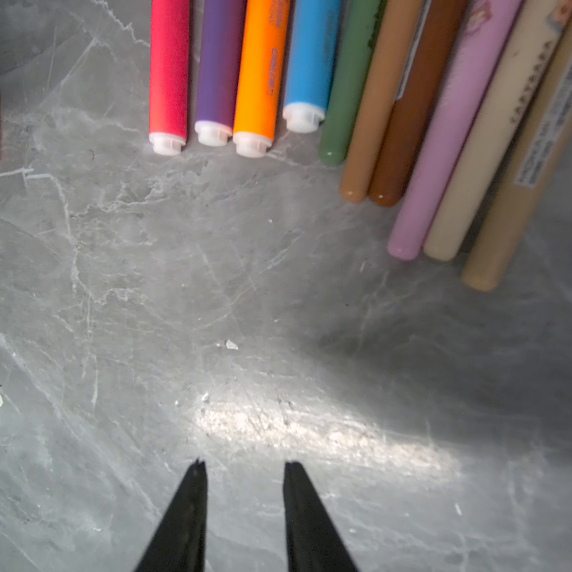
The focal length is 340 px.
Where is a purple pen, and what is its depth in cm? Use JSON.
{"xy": [222, 34], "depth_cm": 12.4}
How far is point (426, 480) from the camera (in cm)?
12.3
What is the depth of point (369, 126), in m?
0.11
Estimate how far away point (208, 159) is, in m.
0.14
